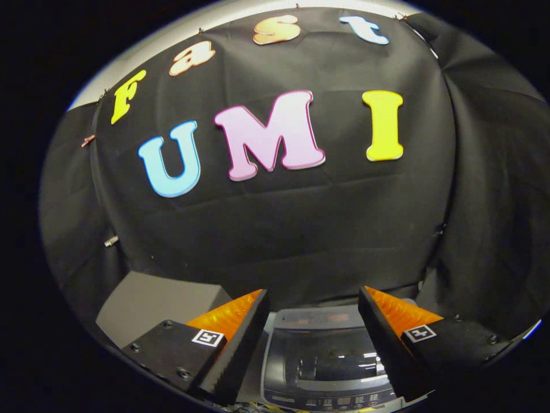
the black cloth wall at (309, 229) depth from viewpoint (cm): 71.6
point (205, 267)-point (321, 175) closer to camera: point (321, 175)
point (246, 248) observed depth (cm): 79.7
